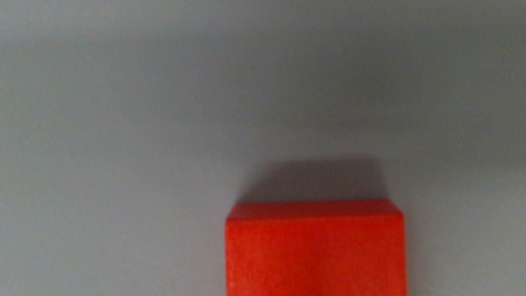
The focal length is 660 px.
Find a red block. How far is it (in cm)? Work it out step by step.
Location: (332, 256)
Opposite edges: (226, 283), (404, 279)
Size in pixels = √((404 - 226)² + (283 - 279)²) = 178 px
Physical size ≈ 4.4 cm
Distance from the camera = focal length · physical size / size in pixels = 660 · 4.4 / 178 = 16.3 cm
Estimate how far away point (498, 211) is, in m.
0.183
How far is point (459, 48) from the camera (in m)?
0.181
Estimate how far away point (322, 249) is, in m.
0.163
